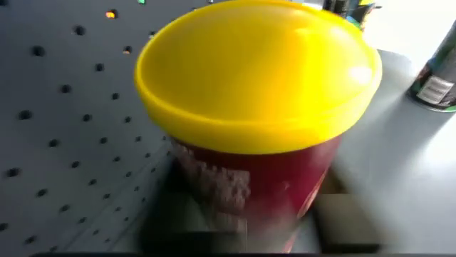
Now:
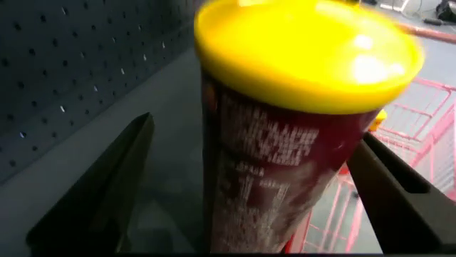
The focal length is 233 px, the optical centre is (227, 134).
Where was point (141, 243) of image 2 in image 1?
out of view
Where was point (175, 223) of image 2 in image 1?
out of view
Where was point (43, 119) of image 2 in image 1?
[135, 187]
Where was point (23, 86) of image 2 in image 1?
[118, 158]
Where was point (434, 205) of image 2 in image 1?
on the gripper
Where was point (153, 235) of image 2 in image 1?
out of view
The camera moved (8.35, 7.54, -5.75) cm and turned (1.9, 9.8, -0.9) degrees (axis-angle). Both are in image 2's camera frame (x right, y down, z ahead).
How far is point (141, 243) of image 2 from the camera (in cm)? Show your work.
Same point in image 1: out of view, so can't triangulate
Depth ≈ 21.5 cm
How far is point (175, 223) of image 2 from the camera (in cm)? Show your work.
Same point in image 1: out of view, so can't triangulate
Depth ≈ 22.9 cm
